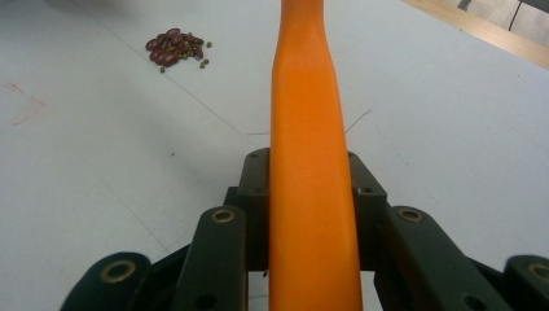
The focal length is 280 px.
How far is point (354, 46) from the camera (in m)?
0.296
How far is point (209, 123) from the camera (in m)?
0.220
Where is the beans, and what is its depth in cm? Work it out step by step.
Pixel: (176, 46)
Edge pixels: (150, 53), (200, 39)
Size in the image = √((200 - 150)² + (53 - 39)²) = 52 px
Actual size ≈ 4.7 cm
Depth = focal length × actual size / size in the image = 280 × 4.7 / 52 = 25.3 cm
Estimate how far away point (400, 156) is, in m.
0.223
